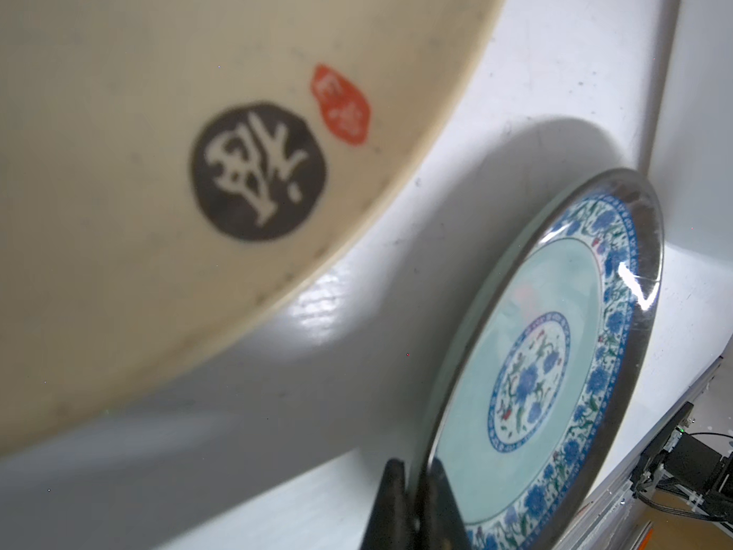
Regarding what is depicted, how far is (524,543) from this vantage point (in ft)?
0.479

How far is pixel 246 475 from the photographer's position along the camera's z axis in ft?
0.267

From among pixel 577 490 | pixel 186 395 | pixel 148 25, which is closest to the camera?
pixel 148 25

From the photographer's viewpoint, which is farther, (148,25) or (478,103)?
(478,103)

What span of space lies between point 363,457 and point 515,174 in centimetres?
8.3

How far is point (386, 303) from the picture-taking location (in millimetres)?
83

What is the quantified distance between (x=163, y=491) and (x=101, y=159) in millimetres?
57

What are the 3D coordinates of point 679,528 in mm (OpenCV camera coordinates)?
(735, 554, 754)

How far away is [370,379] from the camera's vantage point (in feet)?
0.299

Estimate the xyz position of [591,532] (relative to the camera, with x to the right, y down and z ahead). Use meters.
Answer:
(0.282, 0.300, 0.416)

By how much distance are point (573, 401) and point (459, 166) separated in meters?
0.134

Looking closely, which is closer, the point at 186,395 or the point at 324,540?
the point at 186,395

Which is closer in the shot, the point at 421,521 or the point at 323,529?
the point at 421,521

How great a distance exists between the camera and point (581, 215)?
10.4 centimetres

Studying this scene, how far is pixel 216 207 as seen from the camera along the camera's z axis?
4.9 cm

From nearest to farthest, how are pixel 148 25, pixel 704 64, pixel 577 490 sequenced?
pixel 148 25 < pixel 704 64 < pixel 577 490

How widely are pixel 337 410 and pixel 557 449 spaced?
12.6 cm

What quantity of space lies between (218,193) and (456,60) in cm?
3.7

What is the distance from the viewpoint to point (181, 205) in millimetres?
48

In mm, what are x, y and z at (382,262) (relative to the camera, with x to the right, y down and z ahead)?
(4, -3, 78)

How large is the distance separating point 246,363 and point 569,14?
100mm

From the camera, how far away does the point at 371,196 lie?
0.051m

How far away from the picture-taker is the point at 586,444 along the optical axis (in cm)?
16.0
